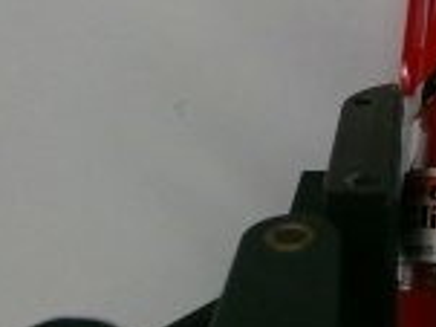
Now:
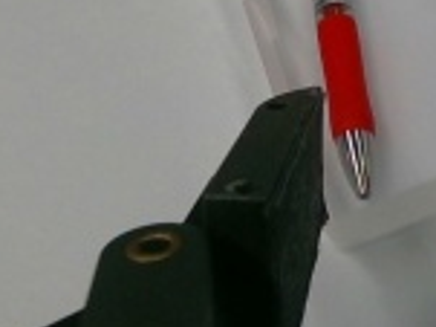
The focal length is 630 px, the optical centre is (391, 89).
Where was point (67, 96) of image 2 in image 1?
out of view
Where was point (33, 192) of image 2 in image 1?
out of view
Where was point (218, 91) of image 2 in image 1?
out of view
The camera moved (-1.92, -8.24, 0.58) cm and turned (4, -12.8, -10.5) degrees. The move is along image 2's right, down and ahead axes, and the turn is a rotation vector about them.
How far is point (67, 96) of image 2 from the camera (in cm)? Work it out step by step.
Same point in image 1: out of view, so can't triangulate
Depth by eye: about 19.2 cm
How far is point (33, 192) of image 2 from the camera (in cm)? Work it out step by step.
Same point in image 1: out of view, so can't triangulate
Depth by eye: about 17.6 cm
